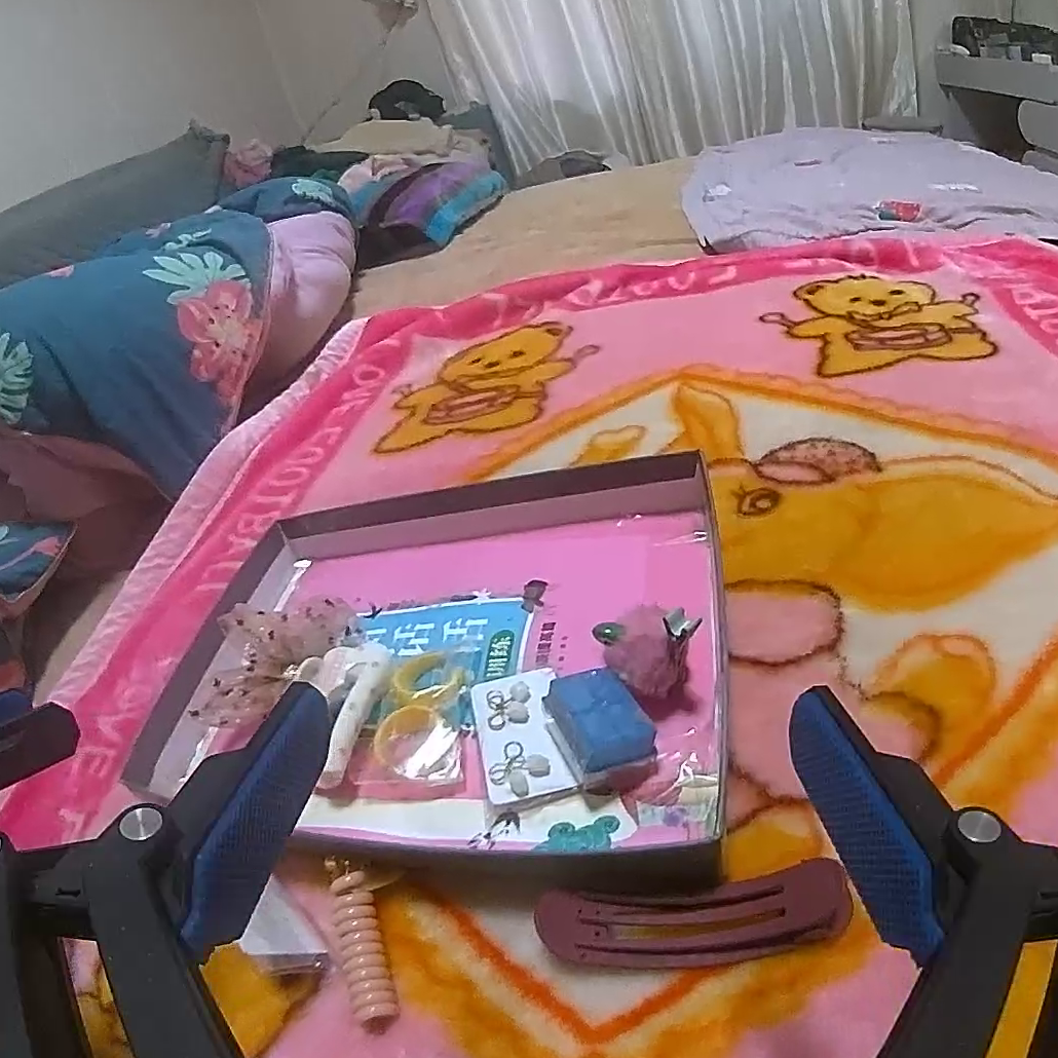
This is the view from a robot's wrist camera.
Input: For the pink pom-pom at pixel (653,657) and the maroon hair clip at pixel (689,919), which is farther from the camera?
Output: The pink pom-pom
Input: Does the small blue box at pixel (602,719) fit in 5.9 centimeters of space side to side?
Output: Yep
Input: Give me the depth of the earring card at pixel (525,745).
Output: Around 25.7 centimeters
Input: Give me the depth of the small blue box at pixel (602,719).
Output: Around 23.6 centimeters
